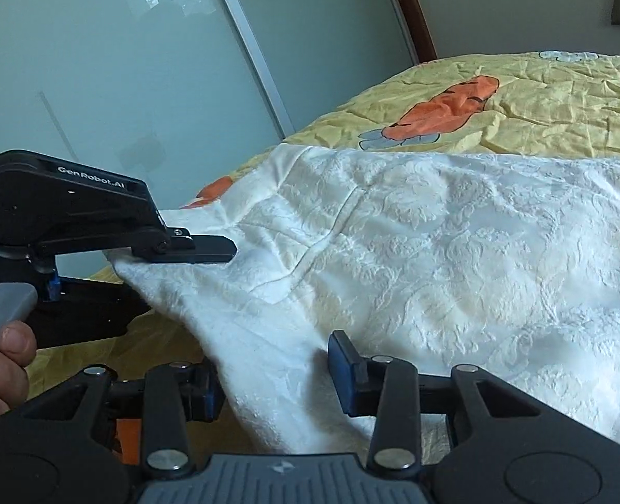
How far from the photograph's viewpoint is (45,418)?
6.1 cm

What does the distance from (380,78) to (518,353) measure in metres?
1.257

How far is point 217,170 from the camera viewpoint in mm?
792

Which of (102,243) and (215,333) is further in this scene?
(102,243)

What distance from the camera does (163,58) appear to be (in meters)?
0.662

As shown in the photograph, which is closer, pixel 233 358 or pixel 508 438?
pixel 508 438

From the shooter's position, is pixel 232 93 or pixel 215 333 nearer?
pixel 215 333

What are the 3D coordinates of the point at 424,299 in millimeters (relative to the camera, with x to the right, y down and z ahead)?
(48, 20, 158)

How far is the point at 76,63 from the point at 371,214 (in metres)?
0.635

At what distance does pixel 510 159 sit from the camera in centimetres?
21.2

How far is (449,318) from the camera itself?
147 millimetres

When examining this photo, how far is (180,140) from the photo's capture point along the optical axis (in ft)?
2.365

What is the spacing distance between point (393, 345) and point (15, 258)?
0.559 feet

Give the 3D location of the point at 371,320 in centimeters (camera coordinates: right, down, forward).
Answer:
(2.6, 2.9, 16.2)

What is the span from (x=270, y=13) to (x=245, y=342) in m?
0.950

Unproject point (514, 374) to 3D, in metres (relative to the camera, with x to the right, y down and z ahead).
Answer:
(0.072, 0.042, 0.118)

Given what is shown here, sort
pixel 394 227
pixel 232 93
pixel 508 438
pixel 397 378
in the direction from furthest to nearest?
1. pixel 232 93
2. pixel 394 227
3. pixel 397 378
4. pixel 508 438

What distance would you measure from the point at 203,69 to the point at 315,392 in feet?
2.536

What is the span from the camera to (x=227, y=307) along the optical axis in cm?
14.7

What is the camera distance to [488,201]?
0.185 m

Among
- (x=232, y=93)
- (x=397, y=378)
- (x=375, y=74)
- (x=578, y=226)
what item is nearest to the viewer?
(x=397, y=378)

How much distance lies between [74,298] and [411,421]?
7.16 inches

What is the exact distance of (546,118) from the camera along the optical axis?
29.1 centimetres
